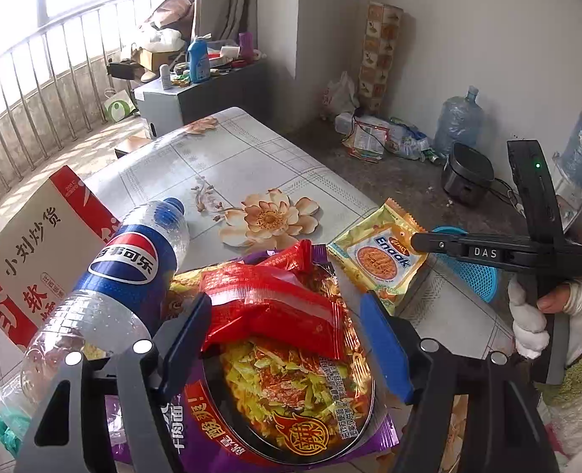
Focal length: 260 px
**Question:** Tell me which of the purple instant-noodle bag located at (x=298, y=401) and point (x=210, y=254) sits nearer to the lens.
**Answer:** Should be the purple instant-noodle bag located at (x=298, y=401).

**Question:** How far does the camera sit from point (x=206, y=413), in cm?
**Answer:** 11.2 cm from the camera.

